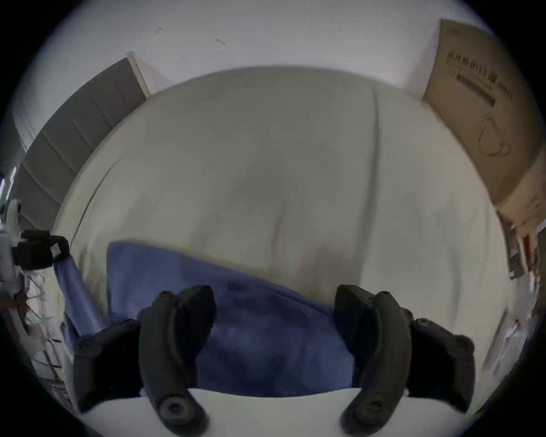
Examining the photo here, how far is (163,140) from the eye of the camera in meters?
0.212

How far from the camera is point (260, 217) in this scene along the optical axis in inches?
5.20

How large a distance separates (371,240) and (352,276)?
3.5 cm

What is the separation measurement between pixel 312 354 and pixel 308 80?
1.609ft

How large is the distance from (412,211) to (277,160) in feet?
0.494

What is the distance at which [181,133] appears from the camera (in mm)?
212

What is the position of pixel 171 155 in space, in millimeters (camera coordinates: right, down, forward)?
(-141, -88, 186)

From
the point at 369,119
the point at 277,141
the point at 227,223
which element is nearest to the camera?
the point at 227,223

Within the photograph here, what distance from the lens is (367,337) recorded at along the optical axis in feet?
0.228

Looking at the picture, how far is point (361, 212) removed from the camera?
127 millimetres

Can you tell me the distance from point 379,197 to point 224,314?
187 millimetres

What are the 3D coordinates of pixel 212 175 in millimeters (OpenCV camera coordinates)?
(-64, -45, 159)

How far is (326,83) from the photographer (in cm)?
27.6

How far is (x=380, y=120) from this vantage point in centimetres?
19.8

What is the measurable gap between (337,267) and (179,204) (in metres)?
0.155

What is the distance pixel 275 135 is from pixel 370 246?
15.9cm

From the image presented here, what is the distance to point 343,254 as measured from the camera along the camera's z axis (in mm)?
113

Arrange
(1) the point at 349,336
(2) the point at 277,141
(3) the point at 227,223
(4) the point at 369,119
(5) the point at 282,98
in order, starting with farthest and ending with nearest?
(5) the point at 282,98 > (4) the point at 369,119 > (2) the point at 277,141 > (3) the point at 227,223 > (1) the point at 349,336

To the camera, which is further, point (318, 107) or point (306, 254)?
point (318, 107)

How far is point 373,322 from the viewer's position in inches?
2.75

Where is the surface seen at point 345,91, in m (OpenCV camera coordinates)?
(0.156, -0.272, 0.253)

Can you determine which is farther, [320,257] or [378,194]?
[378,194]

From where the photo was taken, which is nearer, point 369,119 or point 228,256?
point 228,256
